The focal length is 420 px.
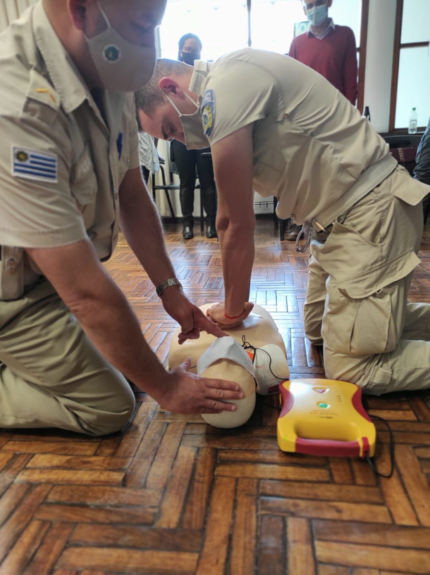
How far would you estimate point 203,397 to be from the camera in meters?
0.92

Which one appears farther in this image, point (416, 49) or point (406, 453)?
point (416, 49)

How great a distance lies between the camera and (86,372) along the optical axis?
1.08m

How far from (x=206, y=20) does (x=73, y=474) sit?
14.9 feet

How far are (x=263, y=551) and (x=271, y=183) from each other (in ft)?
3.00

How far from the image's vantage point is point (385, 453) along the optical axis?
993mm

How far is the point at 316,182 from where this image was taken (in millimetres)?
1194

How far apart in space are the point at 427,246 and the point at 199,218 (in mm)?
2317

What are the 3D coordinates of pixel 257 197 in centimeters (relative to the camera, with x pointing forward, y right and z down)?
(436, 44, -93)

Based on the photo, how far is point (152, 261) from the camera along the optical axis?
1.24m

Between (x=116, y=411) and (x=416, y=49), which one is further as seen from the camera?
(x=416, y=49)

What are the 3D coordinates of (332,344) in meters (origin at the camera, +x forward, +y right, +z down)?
(1.24, 0.35, 0.17)

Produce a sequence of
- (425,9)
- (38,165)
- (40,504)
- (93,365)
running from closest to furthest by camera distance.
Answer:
(38,165)
(40,504)
(93,365)
(425,9)

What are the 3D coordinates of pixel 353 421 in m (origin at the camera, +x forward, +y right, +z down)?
(1.00, 0.33, 0.32)

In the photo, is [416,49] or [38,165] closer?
[38,165]

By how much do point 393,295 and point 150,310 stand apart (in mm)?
1142

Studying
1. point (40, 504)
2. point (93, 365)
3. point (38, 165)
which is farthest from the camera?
point (93, 365)

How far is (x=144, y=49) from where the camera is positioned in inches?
32.0

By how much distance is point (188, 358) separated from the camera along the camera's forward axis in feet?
3.50

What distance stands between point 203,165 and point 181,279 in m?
1.54

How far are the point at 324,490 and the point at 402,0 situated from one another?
4.41 meters

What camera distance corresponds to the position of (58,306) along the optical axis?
42.8 inches

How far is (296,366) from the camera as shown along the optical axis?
1.43 meters
